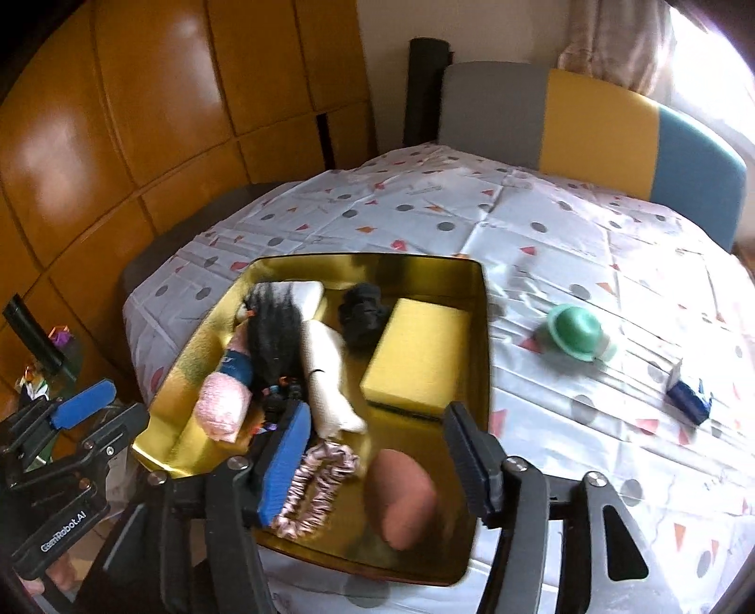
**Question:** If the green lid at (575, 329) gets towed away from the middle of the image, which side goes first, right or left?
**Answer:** right

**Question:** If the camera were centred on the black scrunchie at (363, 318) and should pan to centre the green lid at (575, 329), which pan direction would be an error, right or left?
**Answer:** left

